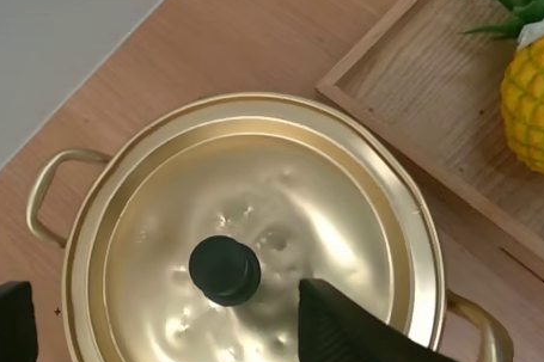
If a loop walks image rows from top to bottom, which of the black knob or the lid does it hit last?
the black knob
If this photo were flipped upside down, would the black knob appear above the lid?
yes
